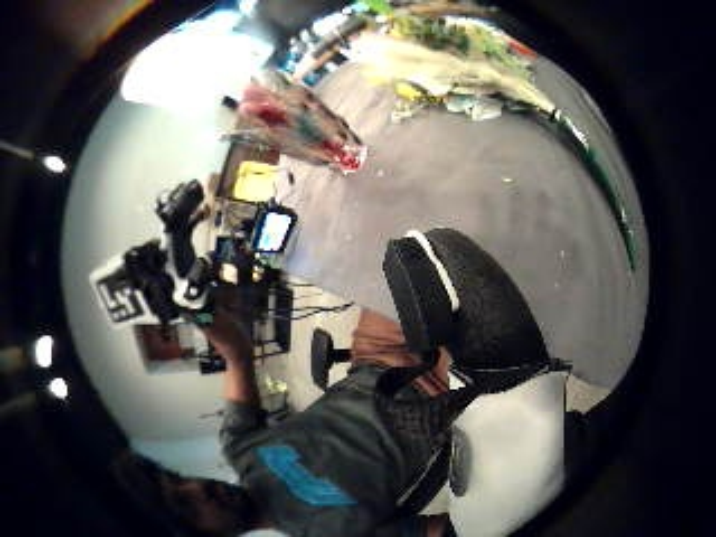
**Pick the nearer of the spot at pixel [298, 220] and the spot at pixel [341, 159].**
The spot at pixel [341, 159]

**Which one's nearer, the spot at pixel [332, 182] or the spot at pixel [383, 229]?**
The spot at pixel [383, 229]

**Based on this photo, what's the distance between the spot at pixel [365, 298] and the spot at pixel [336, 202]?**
22.7 cm

